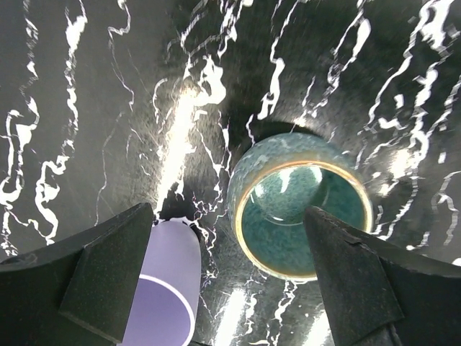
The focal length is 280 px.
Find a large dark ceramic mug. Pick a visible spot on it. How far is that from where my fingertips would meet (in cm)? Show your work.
Where the fingertips would meet: pixel (227, 212), depth ~ 14.9 cm
Large dark ceramic mug: pixel (298, 161), depth ~ 17.9 cm
Ahead = object depth - fingertip depth = 17.9 - 14.9 = 3.0 cm
Right of the fingertips ~ 4.5 cm
Down from the fingertips ~ -2.8 cm
Total distance = sqrt(ahead**2 + right**2 + down**2) = sqrt(3.0**2 + 4.5**2 + (-2.8)**2) = 6.1 cm
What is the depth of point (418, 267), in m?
0.069
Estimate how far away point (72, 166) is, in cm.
27.6
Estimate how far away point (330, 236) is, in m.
0.114
